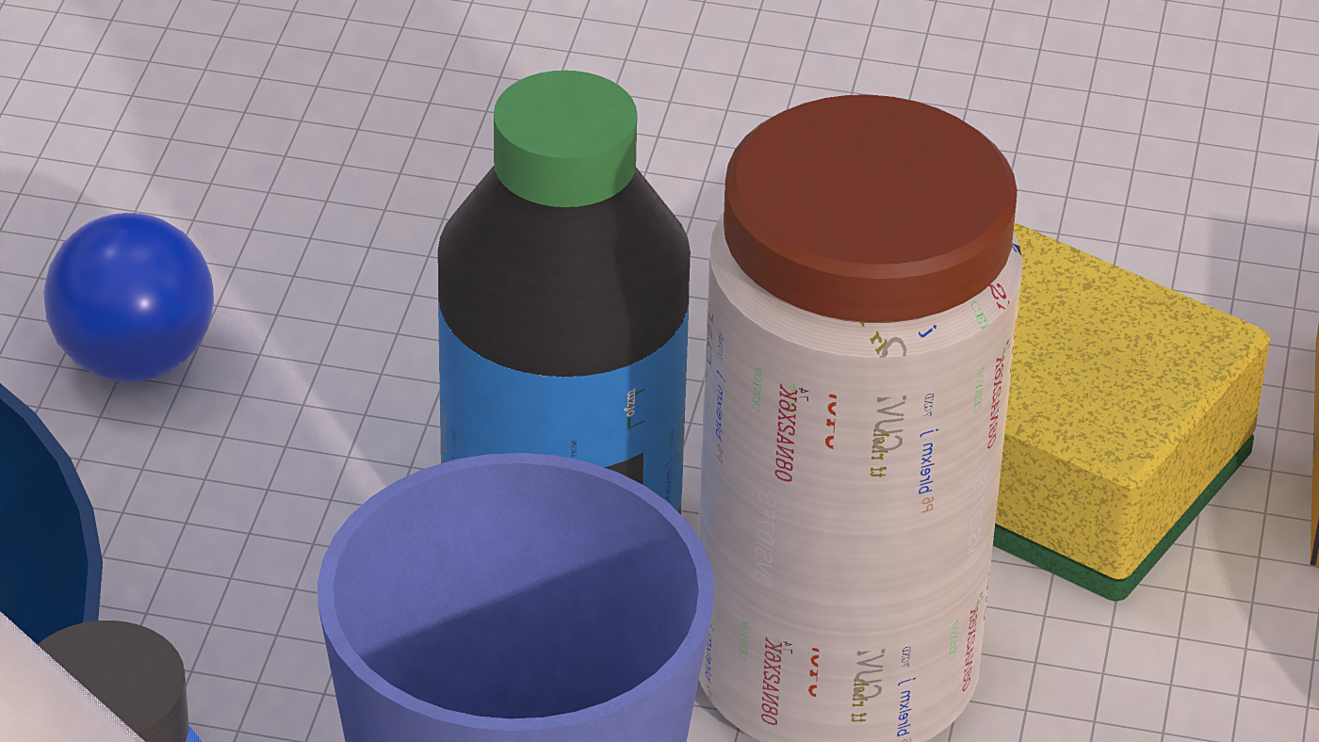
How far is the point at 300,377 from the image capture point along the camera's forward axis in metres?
0.965

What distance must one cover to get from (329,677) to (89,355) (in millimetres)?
107

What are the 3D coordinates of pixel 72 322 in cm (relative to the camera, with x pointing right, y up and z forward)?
(-13.6, 1.1, 93.9)

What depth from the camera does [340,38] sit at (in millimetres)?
1067

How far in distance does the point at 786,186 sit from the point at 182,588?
19.3 cm

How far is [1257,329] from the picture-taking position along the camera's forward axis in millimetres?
928

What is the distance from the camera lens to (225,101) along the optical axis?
1.045m

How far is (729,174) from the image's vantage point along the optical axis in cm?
80.3

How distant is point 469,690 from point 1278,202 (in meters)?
0.301

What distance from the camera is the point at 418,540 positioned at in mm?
793

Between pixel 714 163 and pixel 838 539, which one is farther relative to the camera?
pixel 714 163

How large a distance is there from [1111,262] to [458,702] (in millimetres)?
256

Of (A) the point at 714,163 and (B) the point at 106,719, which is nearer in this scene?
(B) the point at 106,719

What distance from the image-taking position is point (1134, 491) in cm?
89.0

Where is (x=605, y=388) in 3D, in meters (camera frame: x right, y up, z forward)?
(-0.012, -0.004, 0.861)

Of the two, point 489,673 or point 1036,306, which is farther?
point 1036,306

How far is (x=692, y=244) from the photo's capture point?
100.6cm

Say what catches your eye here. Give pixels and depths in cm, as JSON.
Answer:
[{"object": "jar", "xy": [854, 418], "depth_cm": 80.2}]
